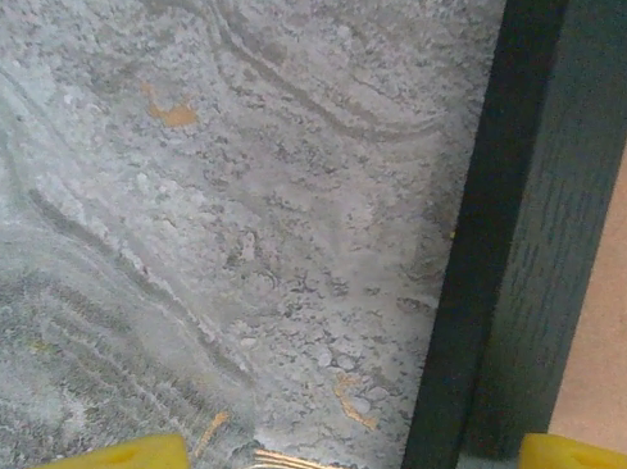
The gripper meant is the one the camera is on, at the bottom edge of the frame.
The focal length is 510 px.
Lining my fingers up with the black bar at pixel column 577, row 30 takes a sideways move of four centimetres to the right.
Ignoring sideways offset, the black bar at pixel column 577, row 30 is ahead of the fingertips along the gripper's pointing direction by three centimetres.
